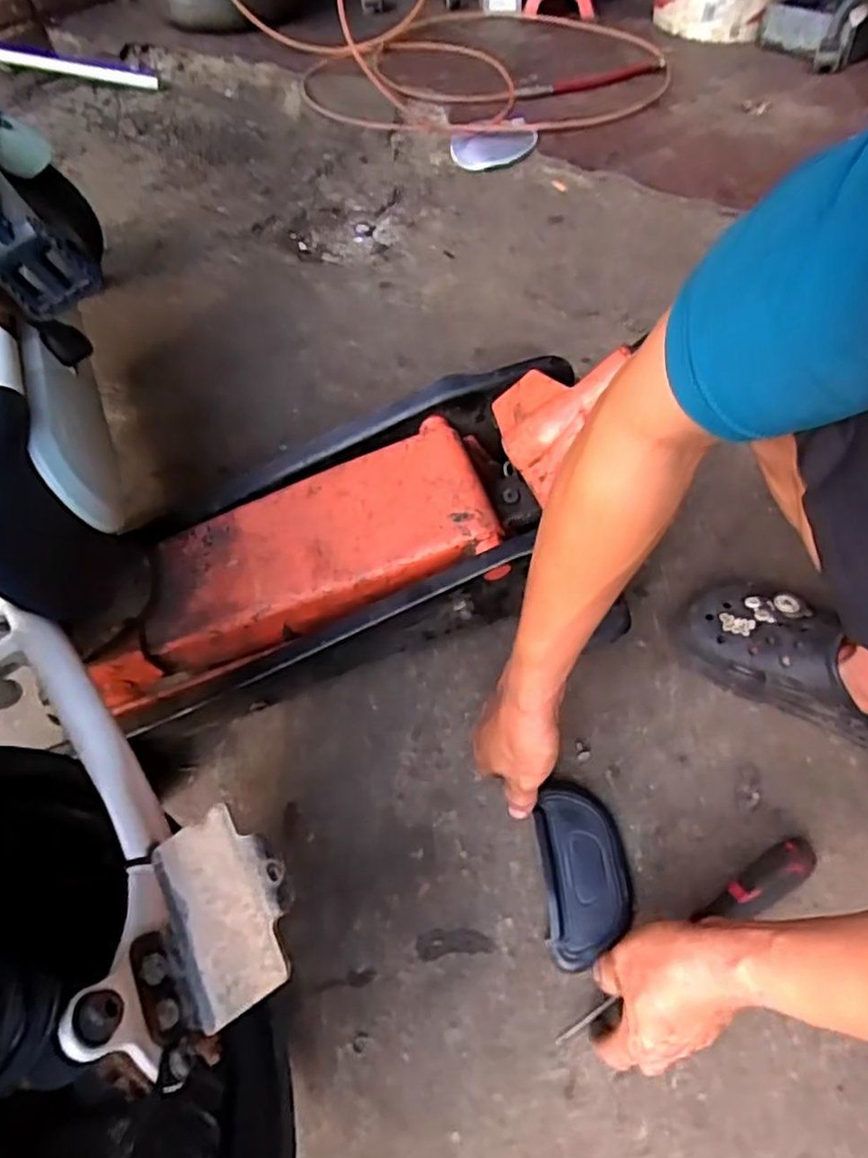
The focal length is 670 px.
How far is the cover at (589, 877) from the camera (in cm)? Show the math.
Opposite edges: (559, 779), (582, 972)
Physical size ≈ 15.6 cm
Size in the image = √((582 - 559)² + (972 - 779)²) = 194 px
Distance from the camera = focal length × physical size / size in the image = 670 × 15.6 / 194 = 53.9 cm
